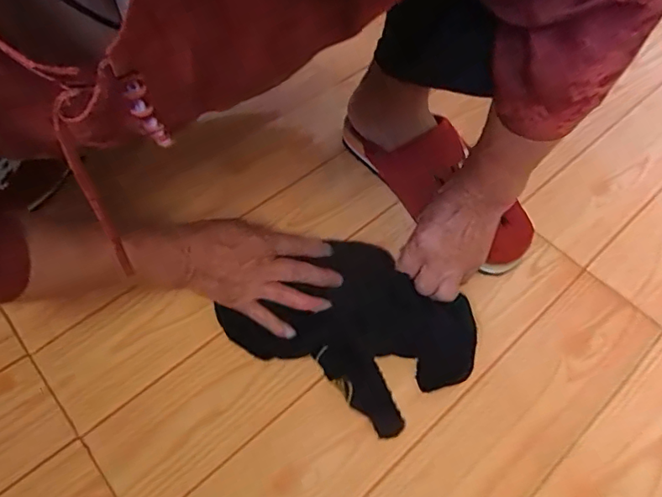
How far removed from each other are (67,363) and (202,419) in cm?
14.6

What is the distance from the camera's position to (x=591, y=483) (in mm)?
443

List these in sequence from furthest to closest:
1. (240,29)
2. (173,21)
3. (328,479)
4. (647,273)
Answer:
(647,273)
(328,479)
(240,29)
(173,21)

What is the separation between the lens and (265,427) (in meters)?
0.452

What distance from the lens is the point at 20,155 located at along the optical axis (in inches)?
12.55

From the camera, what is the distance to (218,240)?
468 mm

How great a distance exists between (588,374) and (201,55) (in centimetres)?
45.3

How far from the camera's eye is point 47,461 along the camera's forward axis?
434mm

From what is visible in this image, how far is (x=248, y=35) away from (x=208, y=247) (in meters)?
0.223

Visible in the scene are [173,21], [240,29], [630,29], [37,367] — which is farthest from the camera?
[37,367]

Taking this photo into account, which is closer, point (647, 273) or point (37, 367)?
point (37, 367)

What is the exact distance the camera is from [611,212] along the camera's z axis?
0.592 metres

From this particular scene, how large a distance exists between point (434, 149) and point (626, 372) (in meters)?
0.296

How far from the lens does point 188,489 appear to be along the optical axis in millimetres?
428

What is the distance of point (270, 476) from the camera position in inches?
16.97

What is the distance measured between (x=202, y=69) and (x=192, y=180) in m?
0.311

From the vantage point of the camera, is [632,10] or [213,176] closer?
[632,10]

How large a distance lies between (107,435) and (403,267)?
12.43 inches

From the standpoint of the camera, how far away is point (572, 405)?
478 millimetres

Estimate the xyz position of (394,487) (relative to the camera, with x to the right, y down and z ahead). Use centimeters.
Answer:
(5.5, 20.6, 43.3)

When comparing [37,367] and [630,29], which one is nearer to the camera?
[630,29]

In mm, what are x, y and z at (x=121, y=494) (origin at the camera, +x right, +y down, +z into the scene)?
(-178, 208, 426)

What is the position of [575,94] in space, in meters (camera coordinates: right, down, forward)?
(0.171, -0.108, 0.352)
